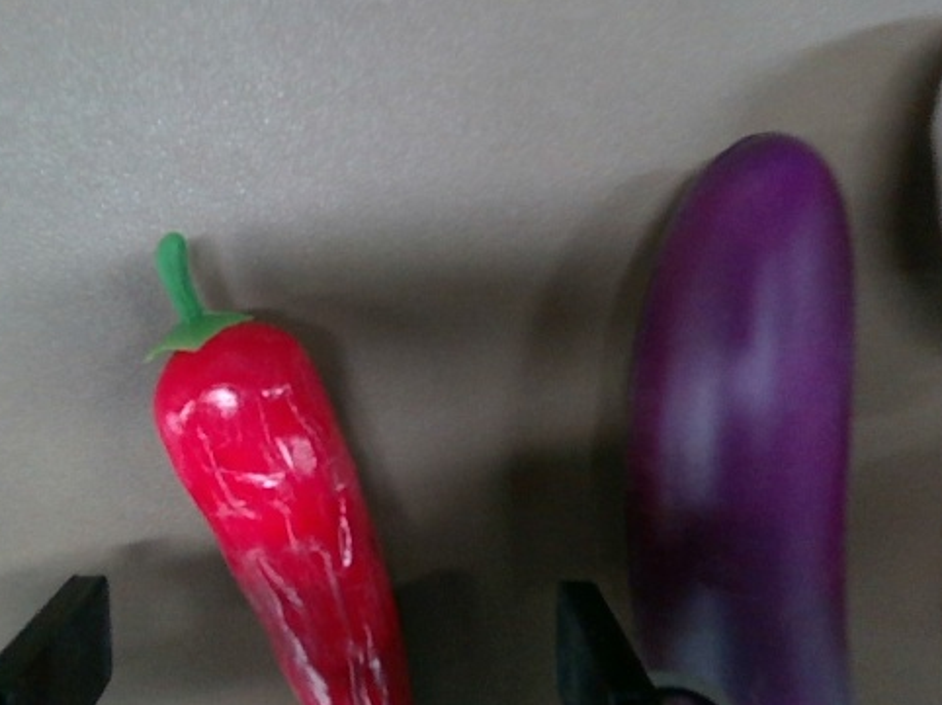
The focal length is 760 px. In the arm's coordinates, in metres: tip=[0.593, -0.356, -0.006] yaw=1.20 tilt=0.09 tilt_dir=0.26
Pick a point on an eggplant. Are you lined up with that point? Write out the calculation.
Eggplant: pixel (739, 420)
Going straight down, the gripper lands at: (335, 595)
Error right in the image ≈ 0.072 m
Error up in the image ≈ 0.046 m
Image right, in the arm's axes = (cos(yaw), sin(yaw)) = (cos(1.20), sin(1.20)) = (0.362, 0.932)
Image up, in the arm's axes = (-sin(yaw), cos(yaw)) = (-0.932, 0.362)
Move = error right × image right + error up × image up = 0.072 × (0.362, 0.932) + 0.046 × (-0.932, 0.362) = (-0.017, 0.084) m
Goal = tip + move = (0.593, -0.356) + (-0.017, 0.084) = (0.576, -0.272) m
Distance to move = √((-0.017)² + 0.084²) = 0.086 m
Lined up (within 0.02 m)? 0.086 ≥ 0.02, so no
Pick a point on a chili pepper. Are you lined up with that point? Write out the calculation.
Chili pepper: pixel (284, 538)
Going straight down, the gripper lands at: (335, 595)
Error right in the image ≈ -0.009 m
Error up in the image ≈ 0.023 m
Image right, in the arm's axes = (cos(yaw), sin(yaw)) = (cos(1.20), sin(1.20)) = (0.362, 0.932)
Image up, in the arm's axes = (-sin(yaw), cos(yaw)) = (-0.932, 0.362)
Move = error right × image right + error up × image up = -0.009 × (0.362, 0.932) + 0.023 × (-0.932, 0.362) = (-0.025, 0.000) m
Goal = tip + move = (0.593, -0.356) + (-0.025, 0.000) = (0.568, -0.356) m
Distance to move = √((-0.025)² + 0.000²) = 0.025 m
Lined up (within 0.02 m)? 0.025 ≥ 0.02, so no
